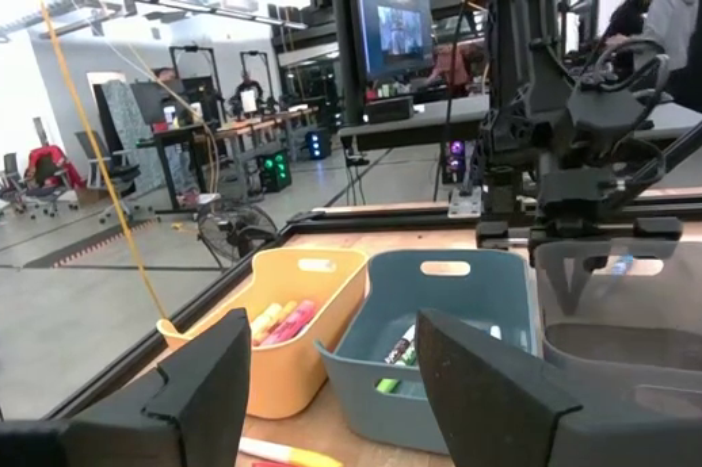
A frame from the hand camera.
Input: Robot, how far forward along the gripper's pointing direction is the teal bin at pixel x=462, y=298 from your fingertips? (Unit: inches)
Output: 12.4
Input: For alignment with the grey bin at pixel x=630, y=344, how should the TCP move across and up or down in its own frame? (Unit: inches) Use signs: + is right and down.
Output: [11.1, 5.9]
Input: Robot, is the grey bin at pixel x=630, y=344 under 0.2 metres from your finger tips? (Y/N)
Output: N
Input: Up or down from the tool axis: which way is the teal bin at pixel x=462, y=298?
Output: down
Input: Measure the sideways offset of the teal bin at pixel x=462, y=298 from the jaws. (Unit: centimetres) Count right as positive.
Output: 16.9
